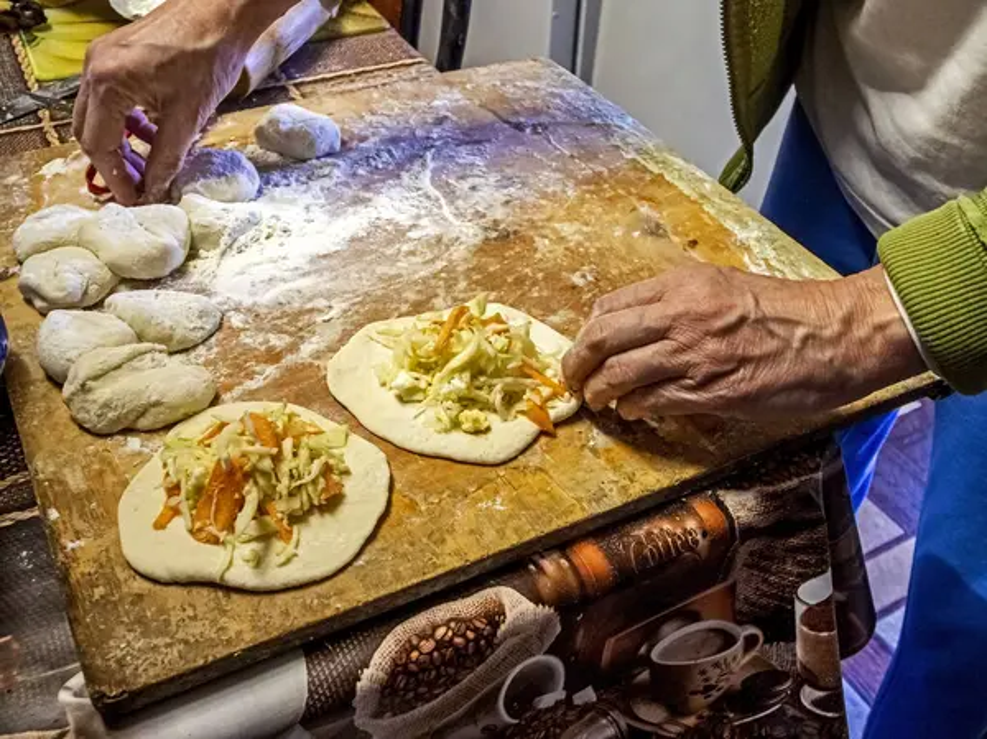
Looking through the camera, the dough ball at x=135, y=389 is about 72.8 centimeters away.
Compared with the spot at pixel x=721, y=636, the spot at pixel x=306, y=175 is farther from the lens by 20.3 centimeters.
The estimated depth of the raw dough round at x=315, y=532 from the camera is 67.9 centimeters.
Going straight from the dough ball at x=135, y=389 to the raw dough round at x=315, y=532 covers 12.6 centimeters.
